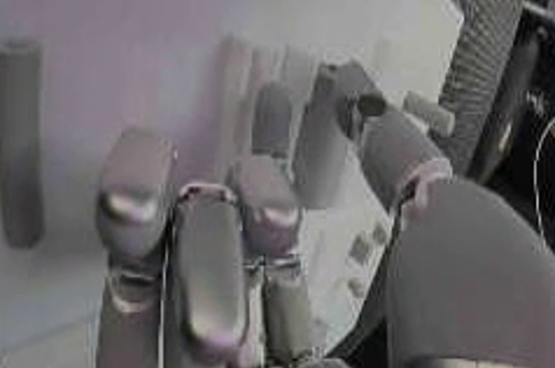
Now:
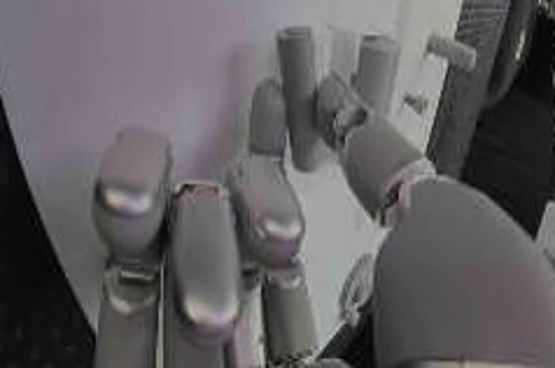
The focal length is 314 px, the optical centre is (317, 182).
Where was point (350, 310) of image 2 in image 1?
out of view
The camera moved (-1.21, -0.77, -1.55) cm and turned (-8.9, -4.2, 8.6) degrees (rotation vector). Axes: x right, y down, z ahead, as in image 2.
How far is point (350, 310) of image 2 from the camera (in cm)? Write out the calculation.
Same point in image 1: out of view, so can't triangulate
Depth by eye ≈ 34.6 cm
